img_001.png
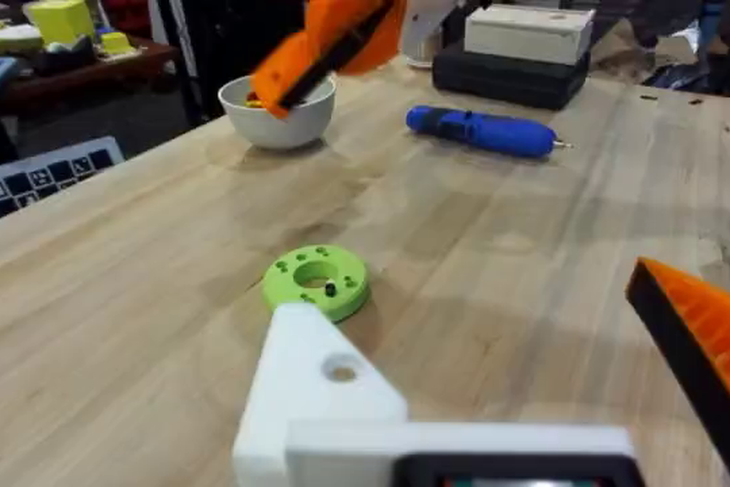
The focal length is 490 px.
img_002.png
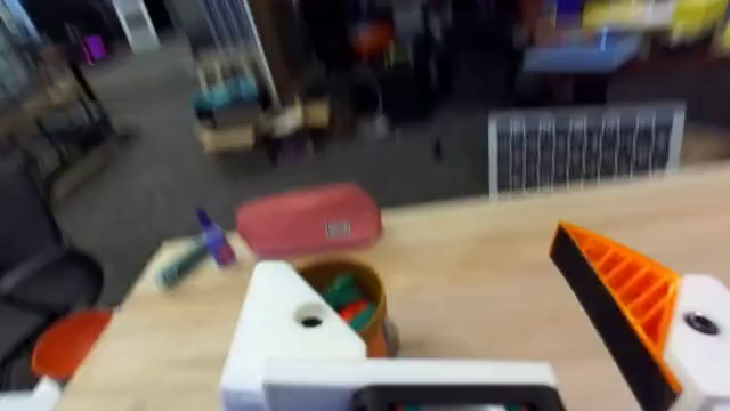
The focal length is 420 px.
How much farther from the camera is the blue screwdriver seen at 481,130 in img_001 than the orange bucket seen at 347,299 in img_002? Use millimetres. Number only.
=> 164
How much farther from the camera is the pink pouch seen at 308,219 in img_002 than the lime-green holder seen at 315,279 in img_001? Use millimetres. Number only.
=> 207
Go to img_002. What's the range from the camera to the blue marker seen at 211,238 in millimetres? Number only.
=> 680
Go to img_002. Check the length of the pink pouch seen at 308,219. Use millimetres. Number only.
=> 233
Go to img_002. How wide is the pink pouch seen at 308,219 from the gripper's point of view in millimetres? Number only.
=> 105
